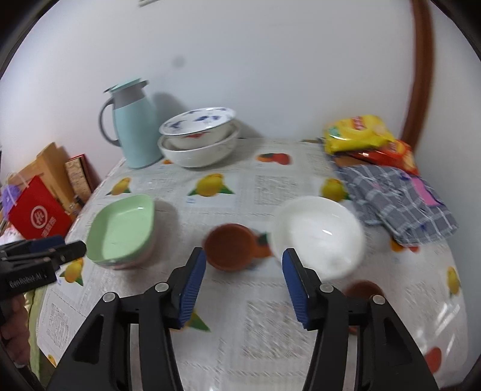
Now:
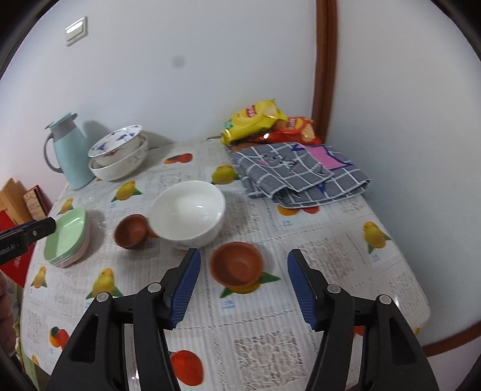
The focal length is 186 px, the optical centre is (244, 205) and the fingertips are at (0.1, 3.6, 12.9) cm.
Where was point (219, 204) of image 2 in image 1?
[354, 234]
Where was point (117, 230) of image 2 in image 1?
[208, 240]
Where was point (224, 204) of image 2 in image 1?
[361, 235]
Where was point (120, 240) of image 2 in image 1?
[211, 256]
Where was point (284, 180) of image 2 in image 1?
[402, 214]
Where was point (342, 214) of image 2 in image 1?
[434, 257]
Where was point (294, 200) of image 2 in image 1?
[406, 237]
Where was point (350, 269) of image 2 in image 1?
[435, 314]
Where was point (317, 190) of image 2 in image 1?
[420, 228]
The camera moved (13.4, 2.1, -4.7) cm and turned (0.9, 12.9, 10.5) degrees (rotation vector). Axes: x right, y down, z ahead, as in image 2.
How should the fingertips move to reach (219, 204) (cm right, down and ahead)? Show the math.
In image 1: (354, 234)
Lens distortion: too large to triangulate
Depth ~ 28.2 cm
Right of the camera = (x - centre x) * depth / focal length = (219 - 244) * 28.2 / 186 = -3.8 cm
Down from the camera = (y - centre y) * depth / focal length = (204 - 205) * 28.2 / 186 = -0.2 cm
From the fingertips = (right, down, depth) - fingertips = (-3.8, -0.2, 28.2) - (0.1, 3.6, 12.9) = (-3.9, -3.8, 15.3) cm
Would closing now pinch that exact spot? no
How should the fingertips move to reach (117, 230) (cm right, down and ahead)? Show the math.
In image 1: (208, 240)
Lens distortion: too large to triangulate
Depth ~ 27.4 cm
Right of the camera ~ -22.7 cm
Down from the camera ~ 4.5 cm
From the fingertips = (right, down, depth) - fingertips = (-22.7, 4.5, 27.4) - (0.1, 3.6, 12.9) = (-22.8, 0.9, 14.5) cm
Would closing now pinch that exact spot? no
